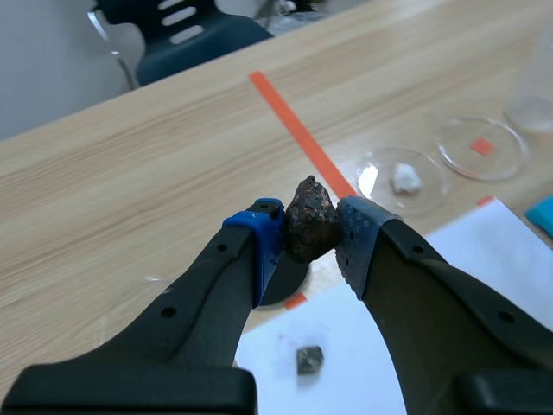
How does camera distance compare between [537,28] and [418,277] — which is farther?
[537,28]

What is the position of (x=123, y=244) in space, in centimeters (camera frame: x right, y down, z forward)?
(-15.7, 3.1, 34.3)

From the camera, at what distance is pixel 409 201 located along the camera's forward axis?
0.34 m

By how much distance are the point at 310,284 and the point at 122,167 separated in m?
0.26

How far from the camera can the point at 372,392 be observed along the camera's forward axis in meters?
0.26

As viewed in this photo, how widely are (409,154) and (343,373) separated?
0.24 metres

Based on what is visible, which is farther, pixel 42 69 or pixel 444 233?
pixel 42 69

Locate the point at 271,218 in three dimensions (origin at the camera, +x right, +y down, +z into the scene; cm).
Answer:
(-0.3, 0.2, 12.2)

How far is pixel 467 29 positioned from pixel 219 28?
2.576ft

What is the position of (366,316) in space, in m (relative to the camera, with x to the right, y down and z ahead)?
(0.074, 0.087, 0.287)

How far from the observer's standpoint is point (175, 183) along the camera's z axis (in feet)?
1.24

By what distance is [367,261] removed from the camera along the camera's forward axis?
0.11 meters

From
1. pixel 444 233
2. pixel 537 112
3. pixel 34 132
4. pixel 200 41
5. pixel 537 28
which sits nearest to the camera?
pixel 444 233

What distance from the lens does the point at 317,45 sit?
1.631 feet

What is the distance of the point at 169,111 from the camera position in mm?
445

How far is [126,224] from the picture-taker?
35.5cm

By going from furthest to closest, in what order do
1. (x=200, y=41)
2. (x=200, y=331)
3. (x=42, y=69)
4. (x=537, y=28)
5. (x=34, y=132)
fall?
1. (x=200, y=41)
2. (x=42, y=69)
3. (x=537, y=28)
4. (x=34, y=132)
5. (x=200, y=331)

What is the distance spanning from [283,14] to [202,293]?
1.92 metres

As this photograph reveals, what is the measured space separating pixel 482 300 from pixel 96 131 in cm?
47.2

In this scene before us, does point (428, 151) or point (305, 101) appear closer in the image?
point (428, 151)

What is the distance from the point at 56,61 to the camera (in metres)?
0.83

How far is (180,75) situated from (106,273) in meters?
0.30

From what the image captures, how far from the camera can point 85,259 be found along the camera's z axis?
33.7cm
